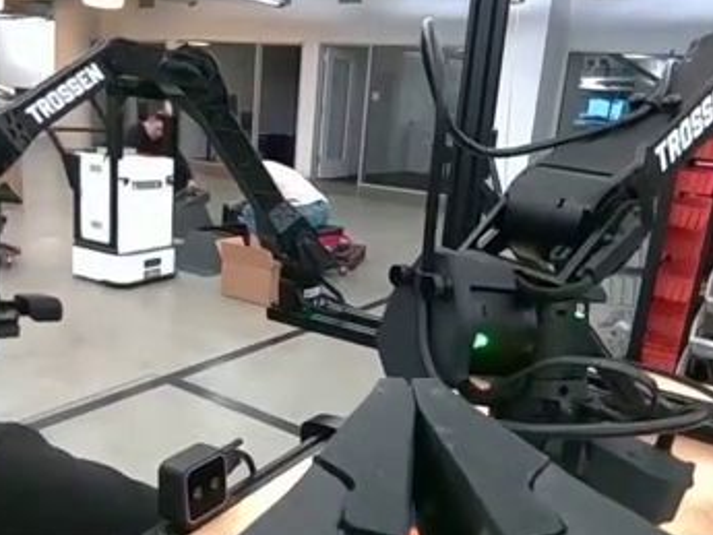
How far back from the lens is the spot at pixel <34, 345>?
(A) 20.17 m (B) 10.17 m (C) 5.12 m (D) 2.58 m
D
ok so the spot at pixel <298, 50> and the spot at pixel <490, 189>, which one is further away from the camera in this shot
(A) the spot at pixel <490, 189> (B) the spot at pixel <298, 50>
B
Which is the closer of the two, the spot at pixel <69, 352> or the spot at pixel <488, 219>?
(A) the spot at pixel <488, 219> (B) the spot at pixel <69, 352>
A
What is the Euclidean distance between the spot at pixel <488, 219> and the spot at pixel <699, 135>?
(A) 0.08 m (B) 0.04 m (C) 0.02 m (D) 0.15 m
D
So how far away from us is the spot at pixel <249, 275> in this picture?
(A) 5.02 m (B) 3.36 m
B
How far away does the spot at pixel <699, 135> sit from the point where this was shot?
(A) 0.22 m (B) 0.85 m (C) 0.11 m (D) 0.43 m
D
